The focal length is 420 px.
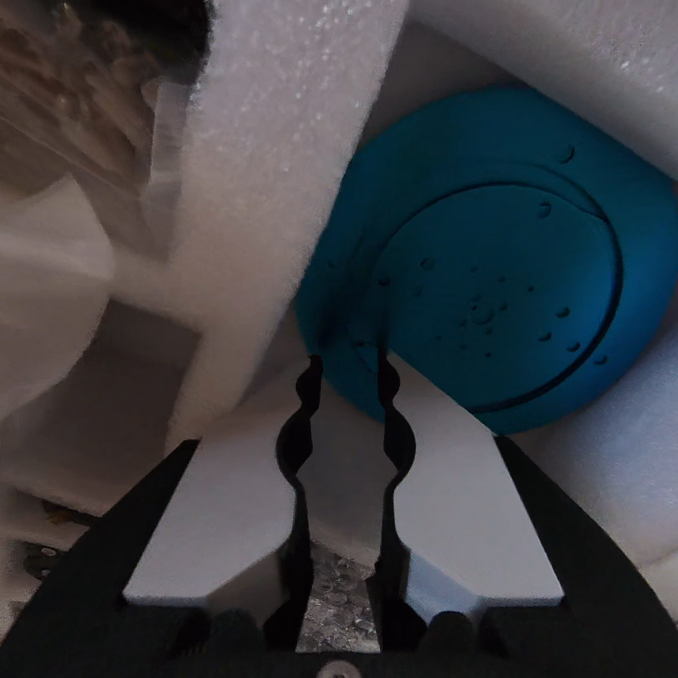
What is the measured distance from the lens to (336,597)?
0.153m

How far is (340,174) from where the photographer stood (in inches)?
2.88

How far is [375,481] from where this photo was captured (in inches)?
5.69

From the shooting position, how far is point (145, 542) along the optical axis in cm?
6.9

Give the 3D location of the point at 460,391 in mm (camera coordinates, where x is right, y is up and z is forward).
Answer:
(47, -21, 157)

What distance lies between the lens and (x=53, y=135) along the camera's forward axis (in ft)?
0.268

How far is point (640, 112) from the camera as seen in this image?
0.068m

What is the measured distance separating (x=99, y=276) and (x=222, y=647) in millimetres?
58

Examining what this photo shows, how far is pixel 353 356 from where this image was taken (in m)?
0.155

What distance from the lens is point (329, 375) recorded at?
0.527 feet

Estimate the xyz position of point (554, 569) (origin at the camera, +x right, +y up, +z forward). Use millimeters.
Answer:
(35, -37, 62)

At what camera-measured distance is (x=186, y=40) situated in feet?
0.258

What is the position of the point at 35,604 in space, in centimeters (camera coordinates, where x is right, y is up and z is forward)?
(-4.6, -4.0, 6.0)
